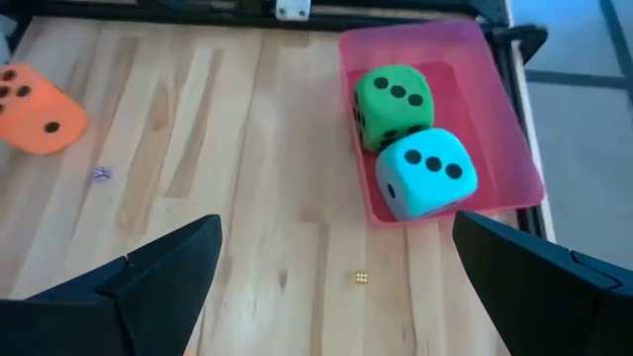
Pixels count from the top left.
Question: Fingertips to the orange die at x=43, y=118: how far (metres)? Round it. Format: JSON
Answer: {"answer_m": 0.44}

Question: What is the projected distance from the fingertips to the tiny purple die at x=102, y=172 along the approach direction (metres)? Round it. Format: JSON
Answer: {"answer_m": 0.28}

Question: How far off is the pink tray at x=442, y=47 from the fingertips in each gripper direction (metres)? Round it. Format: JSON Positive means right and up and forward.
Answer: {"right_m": 0.17, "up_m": 0.07, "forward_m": 0.40}

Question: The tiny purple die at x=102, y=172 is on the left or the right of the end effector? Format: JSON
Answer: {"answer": "left"}

